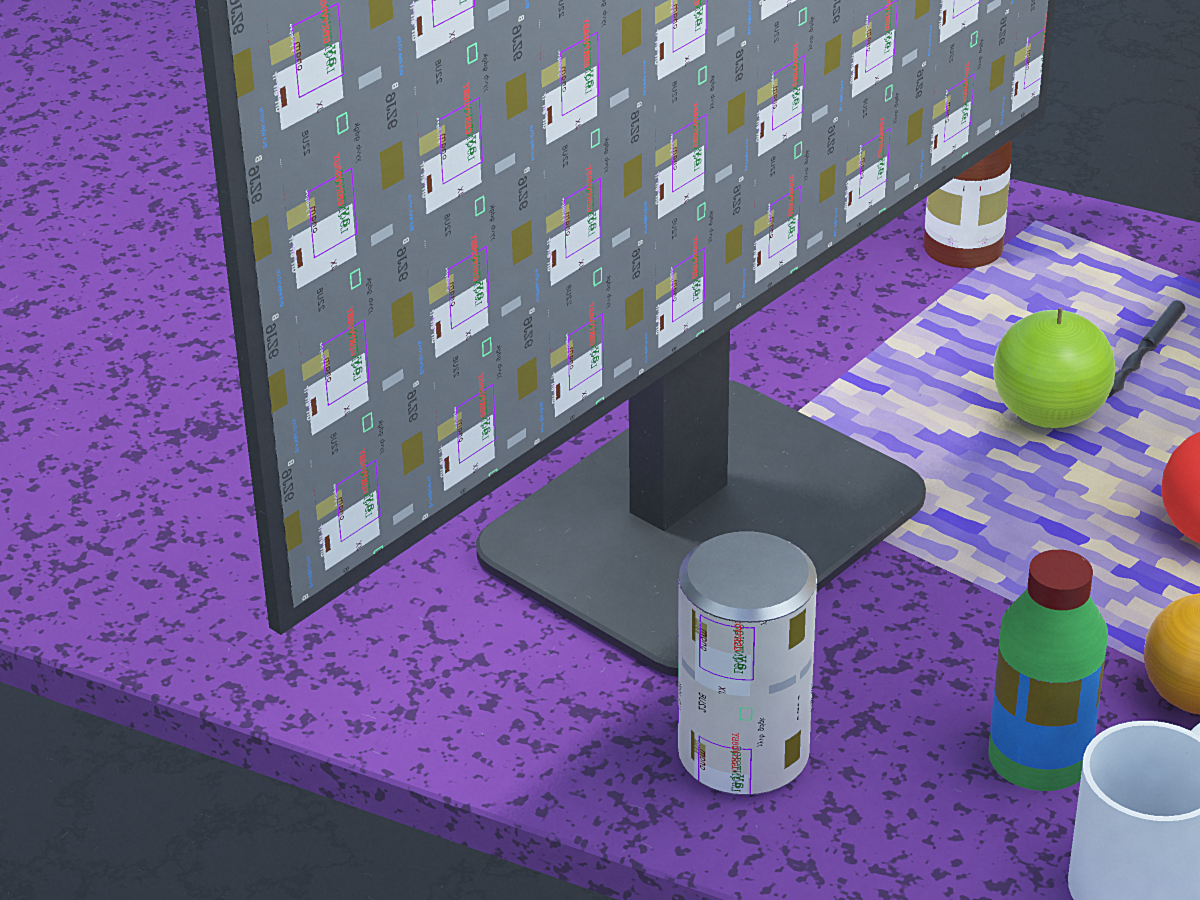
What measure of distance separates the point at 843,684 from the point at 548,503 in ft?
0.69

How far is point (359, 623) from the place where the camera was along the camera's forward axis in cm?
145.1

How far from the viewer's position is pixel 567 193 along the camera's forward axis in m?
1.28

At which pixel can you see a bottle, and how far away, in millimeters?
(1048, 675), 1296 millimeters

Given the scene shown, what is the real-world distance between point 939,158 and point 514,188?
0.37 m

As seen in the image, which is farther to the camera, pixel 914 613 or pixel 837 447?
pixel 837 447

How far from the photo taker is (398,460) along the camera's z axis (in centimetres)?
126.5

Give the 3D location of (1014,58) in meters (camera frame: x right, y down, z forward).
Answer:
(0.239, -0.226, 1.557)

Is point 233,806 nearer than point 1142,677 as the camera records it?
No

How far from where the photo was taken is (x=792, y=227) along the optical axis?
1447mm

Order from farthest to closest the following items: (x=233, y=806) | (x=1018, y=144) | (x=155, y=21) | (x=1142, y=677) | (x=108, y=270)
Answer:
(x=1018, y=144) → (x=233, y=806) → (x=155, y=21) → (x=108, y=270) → (x=1142, y=677)

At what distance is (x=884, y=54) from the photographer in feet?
4.75

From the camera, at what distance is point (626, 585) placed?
1457 mm

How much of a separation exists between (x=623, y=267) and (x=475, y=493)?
5.30 inches

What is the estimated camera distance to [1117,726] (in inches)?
49.90

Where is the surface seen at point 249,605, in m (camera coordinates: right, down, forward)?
(-0.190, 0.084, 1.464)

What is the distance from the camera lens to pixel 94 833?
235.9cm

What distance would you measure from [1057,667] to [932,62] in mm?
375
